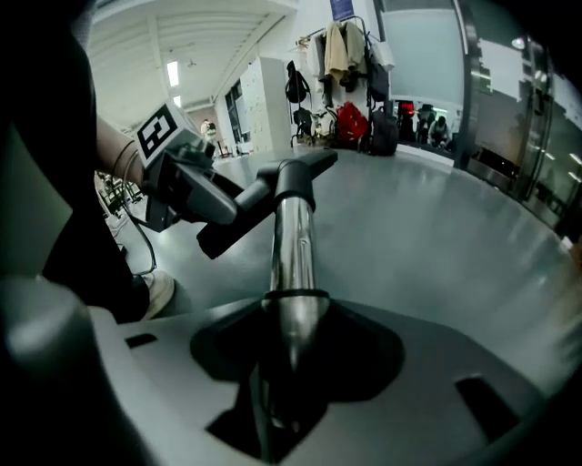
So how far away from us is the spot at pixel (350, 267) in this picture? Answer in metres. ~0.254 m
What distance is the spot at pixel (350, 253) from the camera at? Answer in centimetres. ~27.9 cm
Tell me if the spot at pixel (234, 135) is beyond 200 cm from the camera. yes
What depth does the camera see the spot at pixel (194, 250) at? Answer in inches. ~12.8 in
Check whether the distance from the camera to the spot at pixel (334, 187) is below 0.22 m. no
